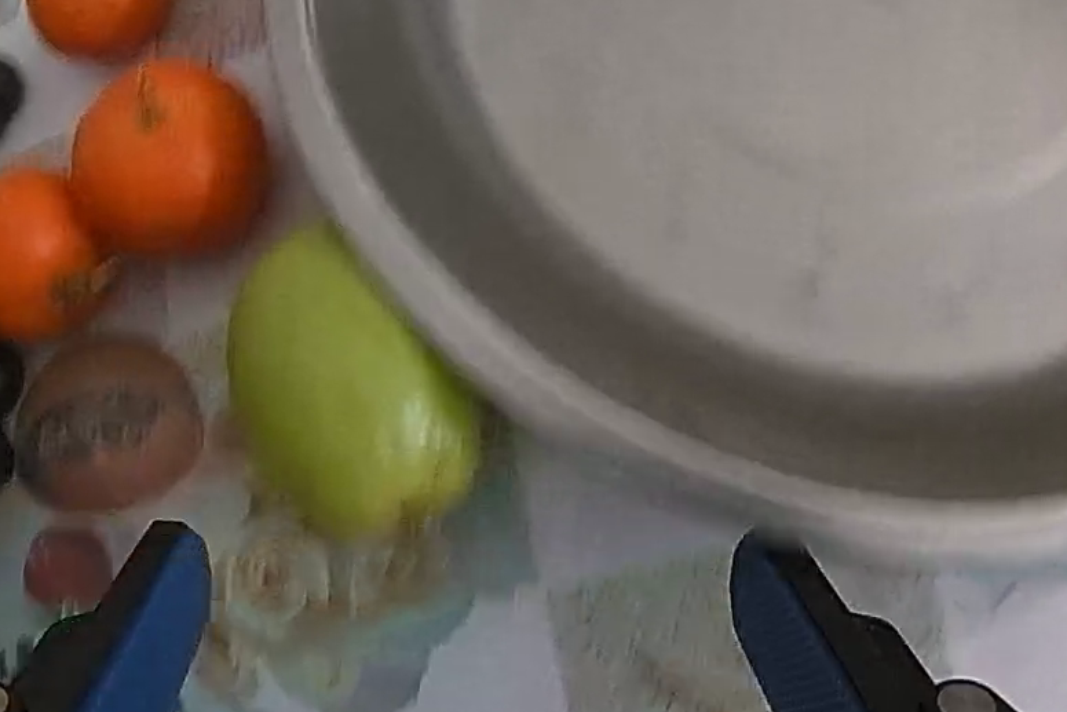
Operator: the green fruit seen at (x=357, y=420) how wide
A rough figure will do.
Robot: roughly 5 centimeters
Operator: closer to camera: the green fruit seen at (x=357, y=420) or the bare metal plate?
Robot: the green fruit
